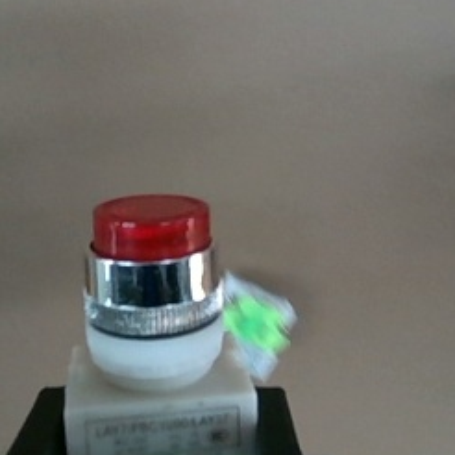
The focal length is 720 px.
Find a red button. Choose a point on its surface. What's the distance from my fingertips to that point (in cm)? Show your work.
Where the fingertips would meet: pixel (164, 427), depth ≈ 16.4 cm
Red button: pixel (143, 226), depth ≈ 13.4 cm
Forward = object depth − fingertip depth = 13.4 − 16.4 = -3.0 cm
Right of the fingertips ≈ -0.2 cm
Down from the fingertips ≈ -4.9 cm
Straight-line distance = √(forward² + right² + down²) = √((-3.0)² + (-0.2)² + (-4.9)²) = 5.7 cm
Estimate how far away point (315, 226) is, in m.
0.356
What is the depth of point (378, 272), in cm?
36.4
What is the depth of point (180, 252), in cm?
13.5
